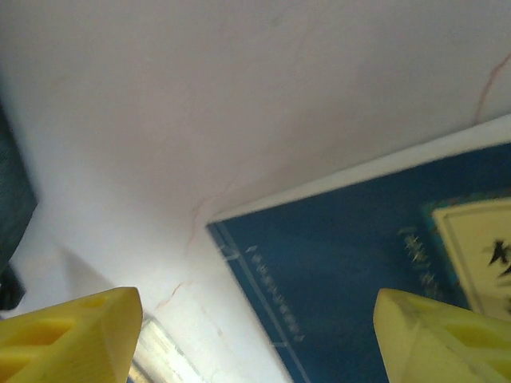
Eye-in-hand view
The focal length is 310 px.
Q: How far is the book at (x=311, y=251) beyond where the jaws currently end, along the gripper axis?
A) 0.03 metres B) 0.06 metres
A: A
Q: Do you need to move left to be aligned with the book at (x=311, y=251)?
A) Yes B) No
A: B
